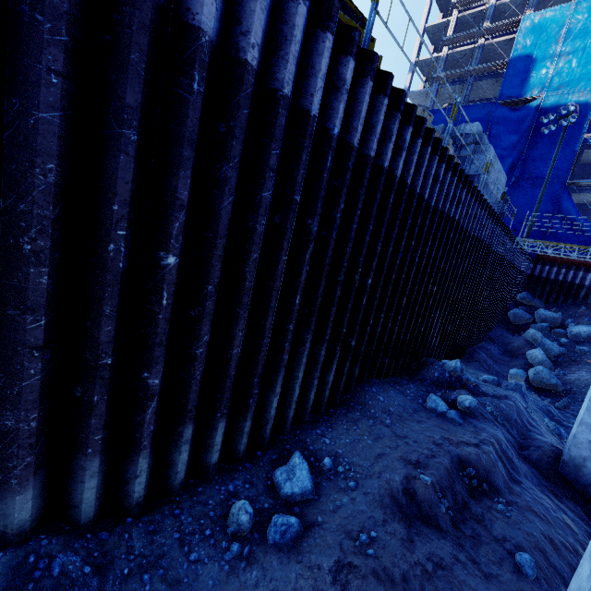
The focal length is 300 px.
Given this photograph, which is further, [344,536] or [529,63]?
[529,63]

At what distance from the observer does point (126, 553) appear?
305 centimetres

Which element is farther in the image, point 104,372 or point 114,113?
point 104,372

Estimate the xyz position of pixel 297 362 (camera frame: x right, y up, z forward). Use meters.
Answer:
(0.04, -1.13, 4.99)

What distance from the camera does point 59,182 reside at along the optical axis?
7.18 feet

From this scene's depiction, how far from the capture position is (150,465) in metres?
3.46

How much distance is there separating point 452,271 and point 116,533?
1027 centimetres

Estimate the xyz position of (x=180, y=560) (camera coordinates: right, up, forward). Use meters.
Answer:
(-1.24, -2.86, 3.20)

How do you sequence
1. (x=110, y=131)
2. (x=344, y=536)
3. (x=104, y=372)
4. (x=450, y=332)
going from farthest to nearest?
(x=450, y=332), (x=344, y=536), (x=104, y=372), (x=110, y=131)

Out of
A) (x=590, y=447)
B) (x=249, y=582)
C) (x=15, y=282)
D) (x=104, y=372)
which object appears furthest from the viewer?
(x=590, y=447)

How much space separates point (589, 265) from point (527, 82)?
2042cm

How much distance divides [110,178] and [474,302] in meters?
14.6

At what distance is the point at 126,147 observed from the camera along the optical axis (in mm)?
2395

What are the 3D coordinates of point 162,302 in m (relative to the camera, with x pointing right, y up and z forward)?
(-1.34, -0.07, 2.96)

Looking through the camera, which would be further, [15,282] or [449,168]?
[449,168]

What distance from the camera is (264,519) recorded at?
12.5 ft

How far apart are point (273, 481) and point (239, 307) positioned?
2727mm

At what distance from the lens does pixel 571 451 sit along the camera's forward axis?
675 cm

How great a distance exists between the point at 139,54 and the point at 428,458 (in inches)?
267

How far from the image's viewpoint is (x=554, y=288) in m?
23.4

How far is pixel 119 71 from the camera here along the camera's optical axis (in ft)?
7.43

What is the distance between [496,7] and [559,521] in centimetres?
4956

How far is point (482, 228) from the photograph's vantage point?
36.0ft
